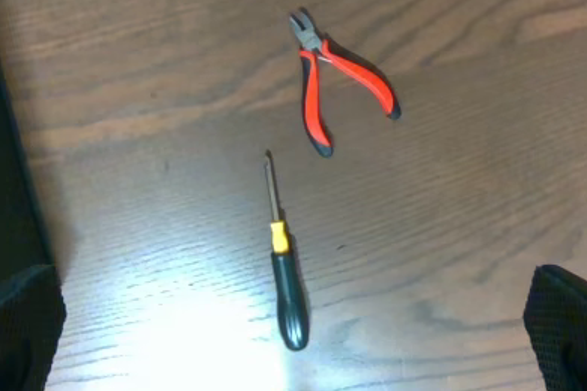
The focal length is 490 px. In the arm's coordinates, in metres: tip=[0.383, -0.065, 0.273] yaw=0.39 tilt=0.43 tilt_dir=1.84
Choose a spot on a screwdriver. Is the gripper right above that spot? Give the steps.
Screwdriver: at (289, 292)
Spot straight below the gripper: (272, 172)
Gap right in the picture ≈ 0.013 m
Gap up in the picture ≈ -0.090 m
Picture right, in the arm's axes = (cos(yaw), sin(yaw)) = (cos(0.39), sin(0.39)) = (0.925, 0.380)
Picture up, in the arm's axes = (-sin(yaw), cos(yaw)) = (-0.380, 0.925)
Move = gap right · picture right + gap up · picture up = 0.013 · (0.925, 0.380) + (-0.090) · (-0.380, 0.925) = (0.046, -0.078) m
Target = tip + move = (0.383, -0.065) + (0.046, -0.078) = (0.429, -0.143) m
Length of the move = √(0.046² + (-0.078)²) = 0.091 m
Lined up (within 0.02 m)? 0.091 ≥ 0.02, so no
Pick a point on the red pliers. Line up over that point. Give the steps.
Red pliers: at (316, 48)
Spot straight below the gripper: (272, 172)
Gap right in the picture ≈ 0.032 m
Gap up in the picture ≈ 0.094 m
Picture right, in the arm's axes = (cos(yaw), sin(yaw)) = (cos(0.39), sin(0.39)) = (0.925, 0.380)
Picture up, in the arm's axes = (-sin(yaw), cos(yaw)) = (-0.380, 0.925)
Move = gap right · picture right + gap up · picture up = 0.032 · (0.925, 0.380) + 0.094 · (-0.380, 0.925) = (-0.006, 0.099) m
Target = tip + move = (0.383, -0.065) + (-0.006, 0.099) = (0.377, 0.034) m
Length of the move = √((-0.006)² + 0.099²) = 0.099 m
Lined up before moving (within 0.02 m)? 0.099 ≥ 0.02, so no
